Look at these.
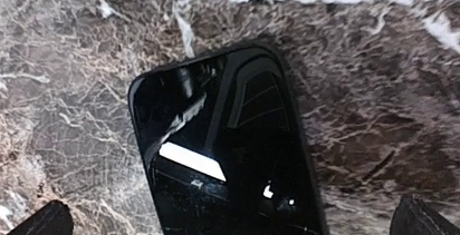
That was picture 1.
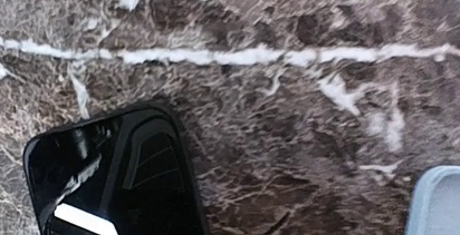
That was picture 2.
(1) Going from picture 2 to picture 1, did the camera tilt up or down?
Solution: down
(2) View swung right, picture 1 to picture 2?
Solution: yes
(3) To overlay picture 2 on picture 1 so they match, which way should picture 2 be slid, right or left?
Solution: right
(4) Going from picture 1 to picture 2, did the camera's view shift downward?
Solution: no
